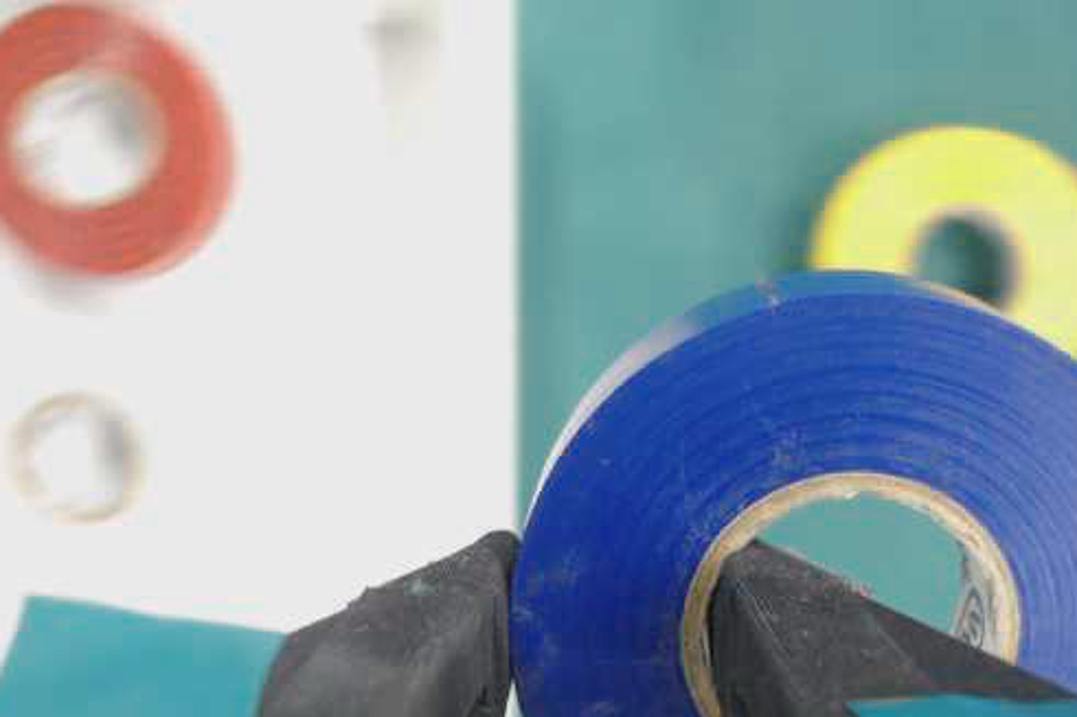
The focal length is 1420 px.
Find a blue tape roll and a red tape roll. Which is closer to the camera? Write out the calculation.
Blue tape roll: at (801, 378), depth: about 14.3 cm
Red tape roll: at (148, 229), depth: about 38.8 cm
Comparison: 14.3 < 38.8
Closer: blue tape roll
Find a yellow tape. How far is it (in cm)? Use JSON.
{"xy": [988, 176], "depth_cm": 38.3}
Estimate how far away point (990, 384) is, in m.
0.142
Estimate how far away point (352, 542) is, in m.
0.417
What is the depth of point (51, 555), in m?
0.399
